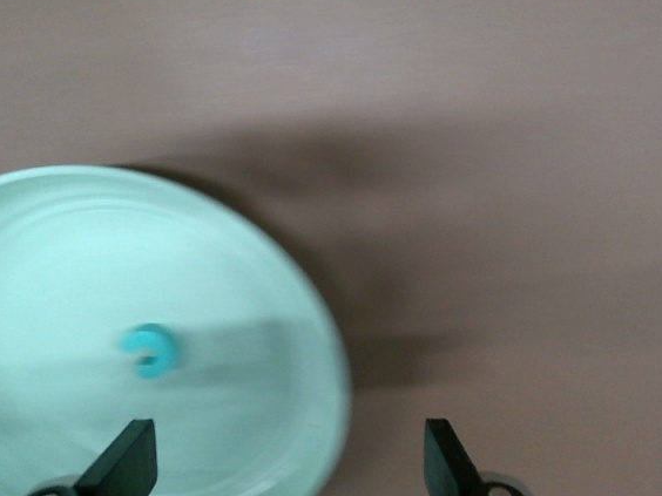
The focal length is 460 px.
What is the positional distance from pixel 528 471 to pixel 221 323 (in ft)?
0.596

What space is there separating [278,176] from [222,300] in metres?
0.060

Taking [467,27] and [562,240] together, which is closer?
[467,27]

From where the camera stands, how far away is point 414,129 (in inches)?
7.43

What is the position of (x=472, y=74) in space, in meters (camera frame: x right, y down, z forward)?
(0.056, -0.069, 0.184)

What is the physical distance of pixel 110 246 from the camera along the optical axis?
0.191 metres

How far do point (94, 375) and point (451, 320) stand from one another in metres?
0.170

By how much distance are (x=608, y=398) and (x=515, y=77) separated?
0.165 metres

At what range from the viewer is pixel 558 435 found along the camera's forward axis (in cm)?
23.6

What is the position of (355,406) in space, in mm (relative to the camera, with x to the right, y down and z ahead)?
(12, 79, 226)

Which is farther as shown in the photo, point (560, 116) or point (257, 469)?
point (257, 469)

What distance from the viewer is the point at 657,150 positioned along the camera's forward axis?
19.5 cm

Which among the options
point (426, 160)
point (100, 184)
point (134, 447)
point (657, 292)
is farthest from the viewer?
point (657, 292)

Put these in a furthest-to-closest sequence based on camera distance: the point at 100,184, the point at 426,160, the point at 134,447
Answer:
1. the point at 426,160
2. the point at 100,184
3. the point at 134,447

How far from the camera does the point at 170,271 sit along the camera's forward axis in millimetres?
196

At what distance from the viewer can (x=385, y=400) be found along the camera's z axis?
225 mm

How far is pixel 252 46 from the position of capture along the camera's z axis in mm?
177

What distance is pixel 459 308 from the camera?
21.3 cm

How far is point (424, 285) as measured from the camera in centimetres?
20.9

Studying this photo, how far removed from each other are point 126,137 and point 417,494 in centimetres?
22.9

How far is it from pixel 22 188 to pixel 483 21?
0.616 ft

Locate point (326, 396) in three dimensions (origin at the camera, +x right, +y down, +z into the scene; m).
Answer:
(-0.002, 0.065, 0.197)

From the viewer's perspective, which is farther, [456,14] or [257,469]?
[257,469]
